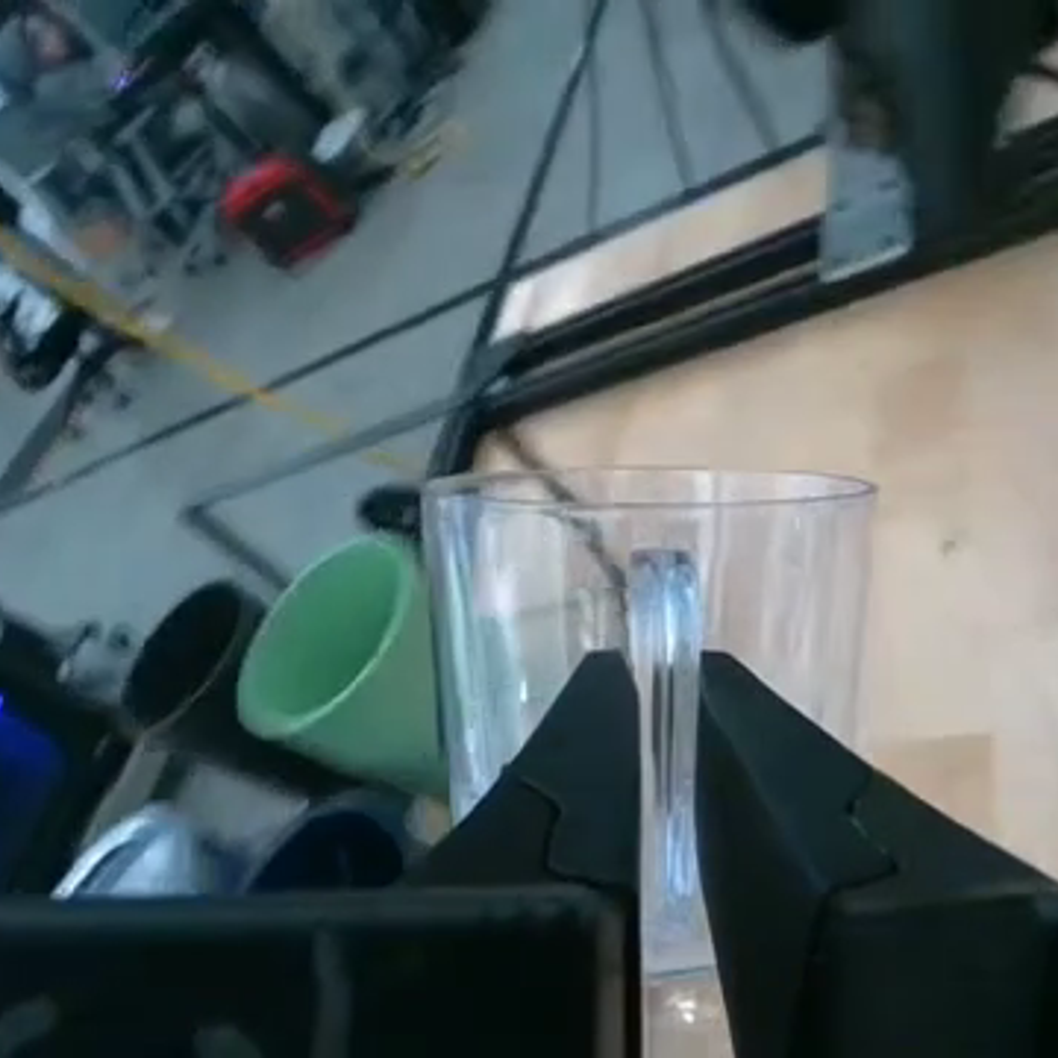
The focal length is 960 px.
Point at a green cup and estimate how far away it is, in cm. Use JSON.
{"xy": [362, 689], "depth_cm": 32.8}
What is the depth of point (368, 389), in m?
2.955
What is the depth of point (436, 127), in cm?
409.5
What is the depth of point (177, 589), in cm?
286.0
